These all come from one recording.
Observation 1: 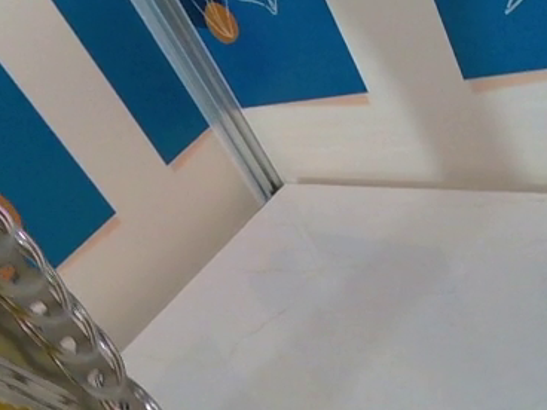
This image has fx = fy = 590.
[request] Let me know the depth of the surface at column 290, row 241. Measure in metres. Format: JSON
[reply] {"estimate_m": 0.792}
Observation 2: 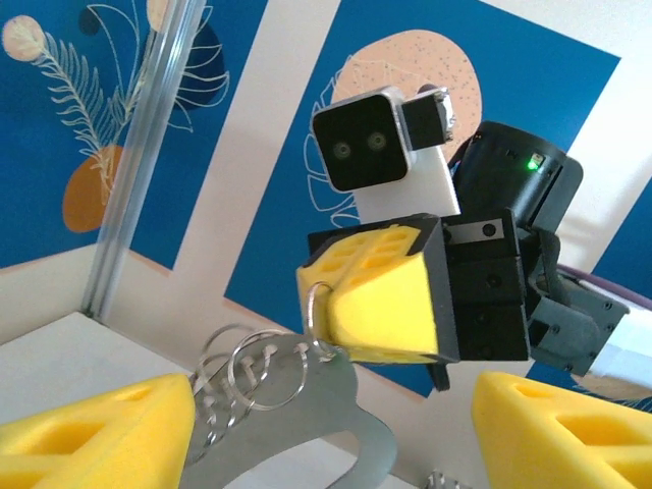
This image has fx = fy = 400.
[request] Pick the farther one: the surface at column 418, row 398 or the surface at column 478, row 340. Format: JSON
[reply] {"estimate": "surface at column 418, row 398"}
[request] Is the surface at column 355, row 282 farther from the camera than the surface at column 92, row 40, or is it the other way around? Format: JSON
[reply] {"estimate": "surface at column 92, row 40"}
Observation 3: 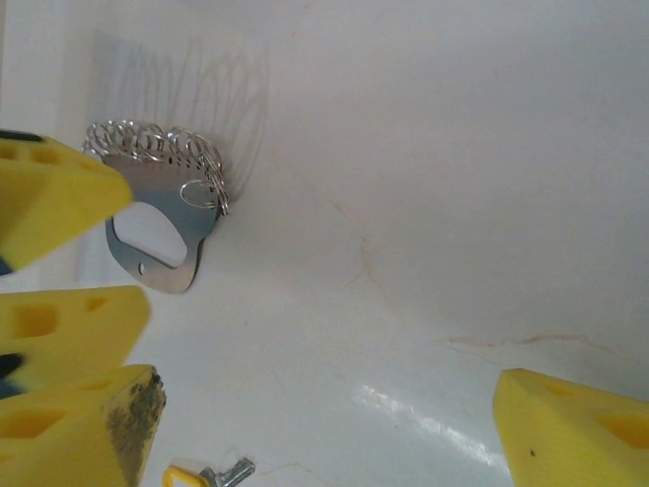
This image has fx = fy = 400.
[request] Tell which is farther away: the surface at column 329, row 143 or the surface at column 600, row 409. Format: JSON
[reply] {"estimate": "surface at column 329, row 143"}
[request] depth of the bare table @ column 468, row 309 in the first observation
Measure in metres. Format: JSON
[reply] {"estimate_m": 0.550}
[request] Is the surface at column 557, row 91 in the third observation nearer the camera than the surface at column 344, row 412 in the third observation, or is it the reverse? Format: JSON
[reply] {"estimate": "surface at column 557, row 91 in the third observation"}
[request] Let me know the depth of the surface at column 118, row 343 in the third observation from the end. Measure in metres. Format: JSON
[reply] {"estimate_m": 0.831}
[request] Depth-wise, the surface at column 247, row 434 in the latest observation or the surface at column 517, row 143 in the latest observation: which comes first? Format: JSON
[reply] {"estimate": "surface at column 517, row 143 in the latest observation"}
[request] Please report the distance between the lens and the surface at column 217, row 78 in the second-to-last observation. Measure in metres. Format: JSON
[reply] {"estimate_m": 0.679}
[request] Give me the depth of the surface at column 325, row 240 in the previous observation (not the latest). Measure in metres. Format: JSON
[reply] {"estimate_m": 0.206}
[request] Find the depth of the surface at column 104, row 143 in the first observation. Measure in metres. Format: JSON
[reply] {"estimate_m": 0.804}
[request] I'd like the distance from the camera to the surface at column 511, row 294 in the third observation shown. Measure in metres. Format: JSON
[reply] {"estimate_m": 0.112}
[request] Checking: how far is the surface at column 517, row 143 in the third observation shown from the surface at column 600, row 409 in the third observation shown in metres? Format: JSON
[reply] {"estimate_m": 0.071}
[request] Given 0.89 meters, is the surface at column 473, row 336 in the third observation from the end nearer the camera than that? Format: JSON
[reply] {"estimate": true}
